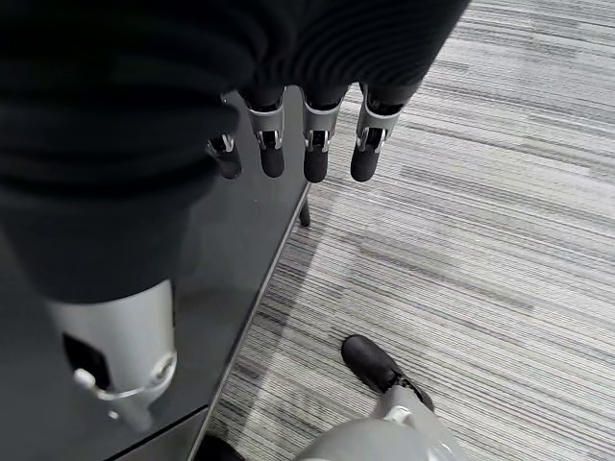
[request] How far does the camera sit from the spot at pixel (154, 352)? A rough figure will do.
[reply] 8 cm.
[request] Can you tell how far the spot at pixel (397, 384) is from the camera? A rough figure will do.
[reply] 48 cm.
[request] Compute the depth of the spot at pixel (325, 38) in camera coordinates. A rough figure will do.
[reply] 6 cm.
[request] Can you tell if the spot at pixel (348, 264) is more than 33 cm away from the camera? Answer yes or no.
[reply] Yes.
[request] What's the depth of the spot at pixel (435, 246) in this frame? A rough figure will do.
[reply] 61 cm.
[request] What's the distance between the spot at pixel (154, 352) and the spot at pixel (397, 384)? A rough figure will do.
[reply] 48 cm.
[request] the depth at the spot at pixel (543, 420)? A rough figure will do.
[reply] 50 cm.
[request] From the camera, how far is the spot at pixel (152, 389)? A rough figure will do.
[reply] 8 cm.
